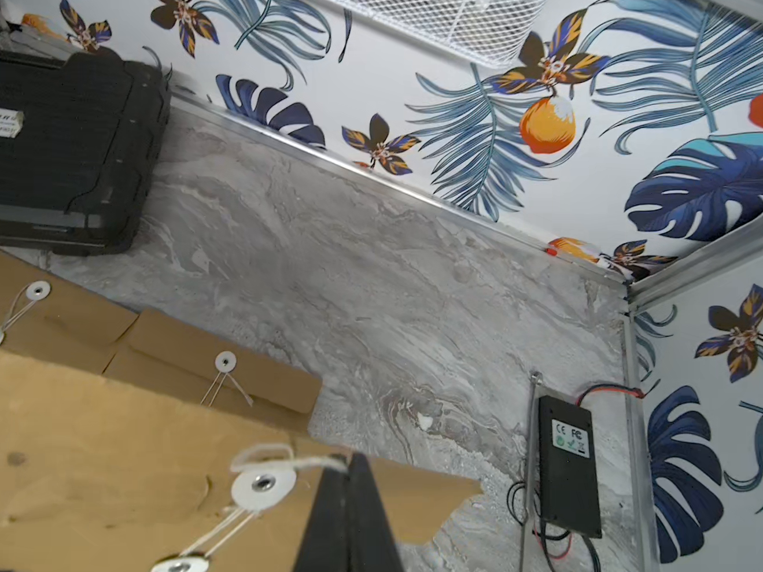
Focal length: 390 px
- Gripper needs to face the white disc at (176,571). What's the shift across and up/down?
- 8.0 cm left and 11.2 cm down, then it's aligned.
- What forward distance along the approach axis separates the fingertips from the white disc at (176,571)?
- 3.6 cm ahead.
